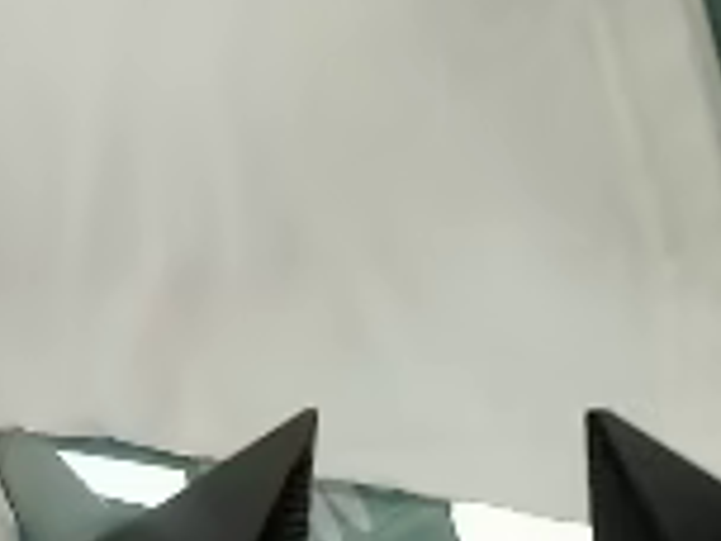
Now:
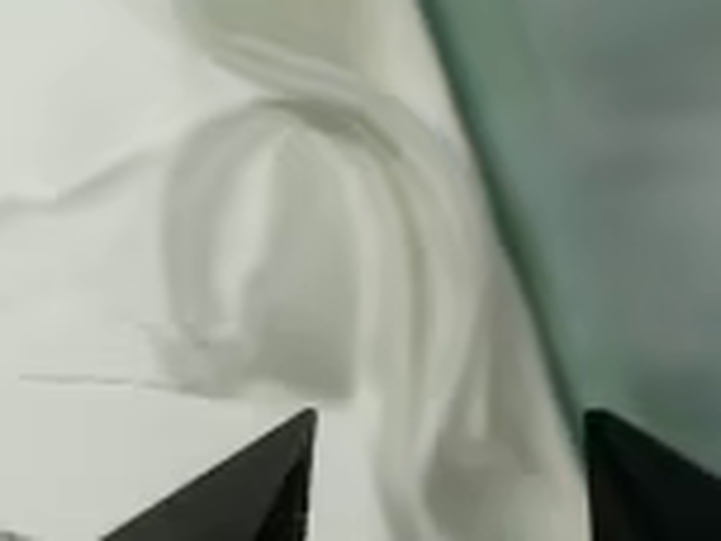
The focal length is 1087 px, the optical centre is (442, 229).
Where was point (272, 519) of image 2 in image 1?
on the gripper
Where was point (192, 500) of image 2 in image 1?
on the gripper
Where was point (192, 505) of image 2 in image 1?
on the gripper
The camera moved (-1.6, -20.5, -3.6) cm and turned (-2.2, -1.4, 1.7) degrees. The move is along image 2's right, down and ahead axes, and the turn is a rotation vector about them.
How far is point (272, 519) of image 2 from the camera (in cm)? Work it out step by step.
Match in image 1: it moves with the camera, so can't triangulate
Estimated depth ≈ 15.8 cm
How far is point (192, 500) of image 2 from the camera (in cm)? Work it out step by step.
Match in image 1: it moves with the camera, so can't triangulate
Estimated depth ≈ 14.9 cm
